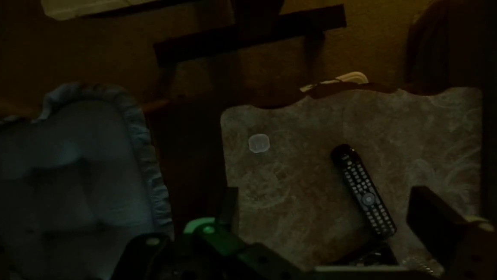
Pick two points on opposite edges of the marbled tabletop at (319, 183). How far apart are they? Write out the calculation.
Real size ~ 52.5 cm
Edge pixels: (228, 185), (480, 180)
Size in the image = sqrt((480 - 228)**2 + (185 - 180)**2) = 252 px
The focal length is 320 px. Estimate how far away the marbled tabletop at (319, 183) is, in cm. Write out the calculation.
Depth = focal length * real size / size in the image = 320 * 52.5 / 252 = 66.7 cm
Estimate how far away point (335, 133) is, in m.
0.625
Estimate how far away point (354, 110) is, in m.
0.619
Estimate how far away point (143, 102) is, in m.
1.163
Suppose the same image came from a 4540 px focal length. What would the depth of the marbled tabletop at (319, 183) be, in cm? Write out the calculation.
Depth = focal length * real size / size in the image = 4540 * 52.5 / 252 = 945.8 cm
